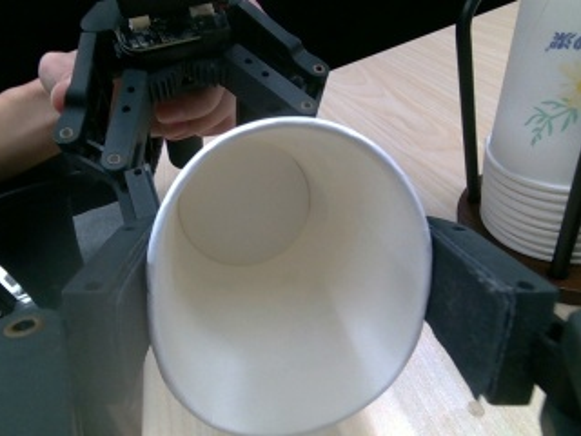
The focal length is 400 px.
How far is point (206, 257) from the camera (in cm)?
16.1
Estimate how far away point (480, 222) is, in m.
0.22
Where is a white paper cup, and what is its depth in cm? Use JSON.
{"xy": [291, 251], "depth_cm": 15.9}
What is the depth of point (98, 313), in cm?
6.5
